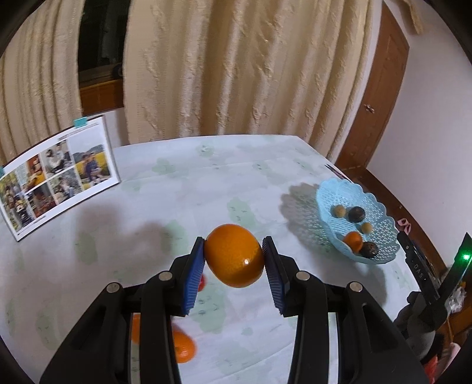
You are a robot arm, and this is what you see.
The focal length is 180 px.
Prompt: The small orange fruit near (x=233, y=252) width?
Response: 3.4 cm

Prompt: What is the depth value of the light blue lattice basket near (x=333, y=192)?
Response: 35.5 cm

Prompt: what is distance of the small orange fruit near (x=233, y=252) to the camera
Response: 10.1 cm

